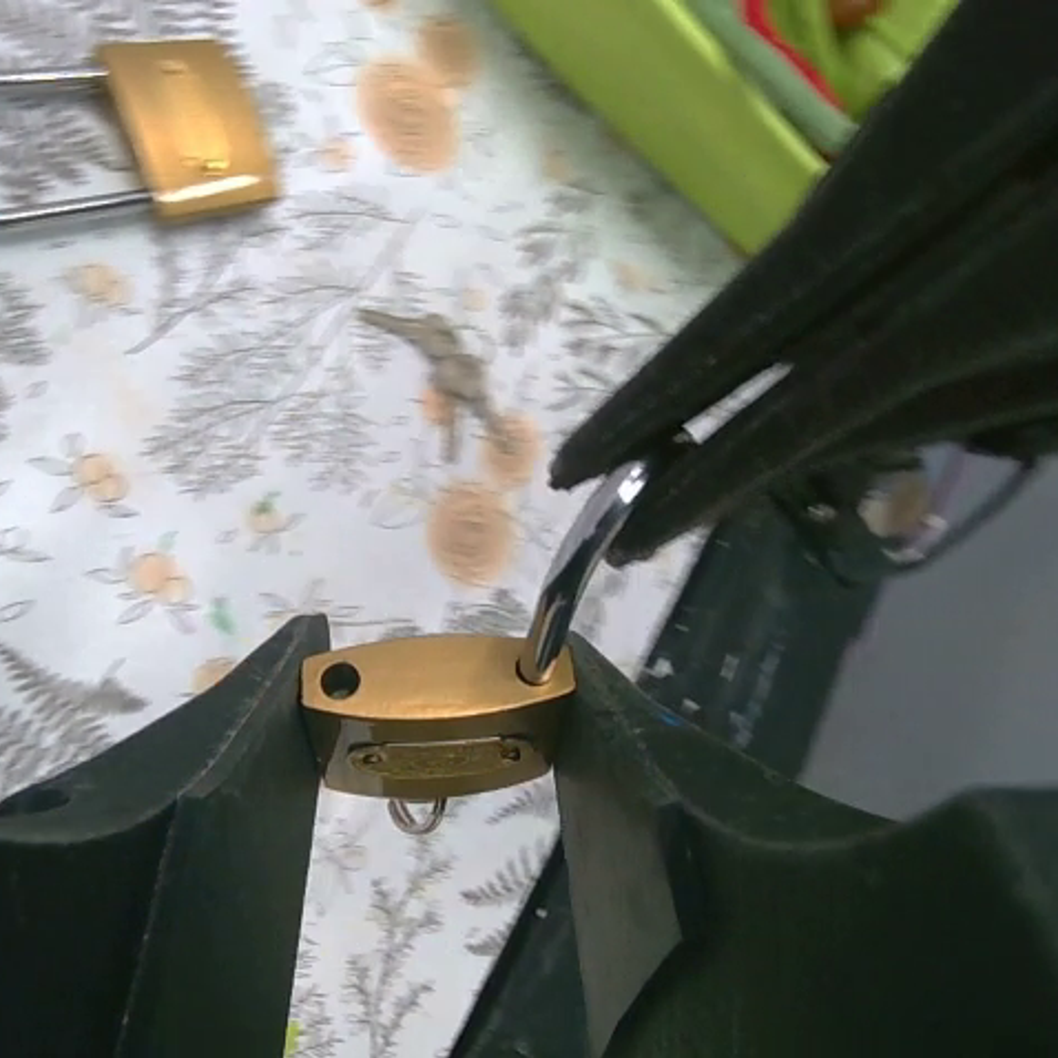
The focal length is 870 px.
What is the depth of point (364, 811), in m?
0.31
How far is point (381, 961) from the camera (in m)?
0.31
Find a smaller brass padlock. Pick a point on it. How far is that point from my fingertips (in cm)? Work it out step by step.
Where the fingertips would meet: pixel (437, 644), depth: about 14.9 cm
Smaller brass padlock: pixel (430, 718), depth: about 11.5 cm
Forward = object depth - fingertip depth = 11.5 - 14.9 = -3.4 cm
Right of the fingertips: about -0.1 cm
Down from the fingertips: about 0.6 cm
Straight-line distance = sqrt(forward^2 + right^2 + down^2) = sqrt((-3.4)^2 + (-0.1)^2 + 0.6^2) = 3.5 cm
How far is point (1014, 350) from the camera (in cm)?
7.7
